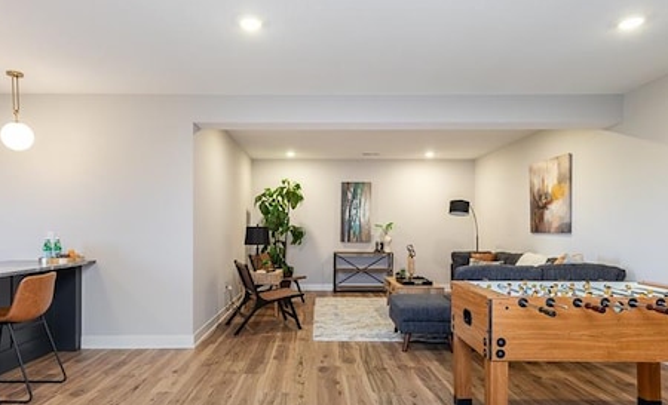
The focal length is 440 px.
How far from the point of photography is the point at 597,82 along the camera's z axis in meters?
4.28

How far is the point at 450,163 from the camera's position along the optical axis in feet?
29.1

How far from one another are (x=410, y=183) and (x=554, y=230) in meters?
3.31

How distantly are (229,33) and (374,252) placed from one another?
5945 millimetres

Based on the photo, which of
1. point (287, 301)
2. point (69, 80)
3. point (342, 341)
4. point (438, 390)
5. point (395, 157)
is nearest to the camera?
point (438, 390)

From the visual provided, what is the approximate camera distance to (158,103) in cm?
434

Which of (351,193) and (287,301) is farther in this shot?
(351,193)

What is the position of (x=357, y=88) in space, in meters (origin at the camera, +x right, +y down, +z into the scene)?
(0.20, -1.07, 4.23)

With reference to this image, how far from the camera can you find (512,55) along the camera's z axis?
3.54 metres

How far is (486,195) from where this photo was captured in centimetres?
826

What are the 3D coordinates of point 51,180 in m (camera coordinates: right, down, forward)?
(-2.84, -0.22, 4.18)

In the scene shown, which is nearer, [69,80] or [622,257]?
[69,80]

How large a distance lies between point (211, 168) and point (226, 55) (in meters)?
1.99

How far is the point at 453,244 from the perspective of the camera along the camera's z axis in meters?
8.74

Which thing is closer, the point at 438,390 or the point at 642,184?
the point at 438,390

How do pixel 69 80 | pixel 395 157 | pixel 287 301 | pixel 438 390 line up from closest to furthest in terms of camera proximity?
pixel 438 390
pixel 69 80
pixel 287 301
pixel 395 157

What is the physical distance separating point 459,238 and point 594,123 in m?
4.29

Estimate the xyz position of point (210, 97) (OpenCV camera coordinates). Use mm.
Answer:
(-1262, -1056, 4394)

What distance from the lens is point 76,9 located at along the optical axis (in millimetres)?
2612

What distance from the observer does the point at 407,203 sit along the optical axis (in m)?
8.73

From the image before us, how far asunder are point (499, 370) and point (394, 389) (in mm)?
1096

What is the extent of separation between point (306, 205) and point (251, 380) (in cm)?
539

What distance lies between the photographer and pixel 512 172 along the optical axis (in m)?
7.19
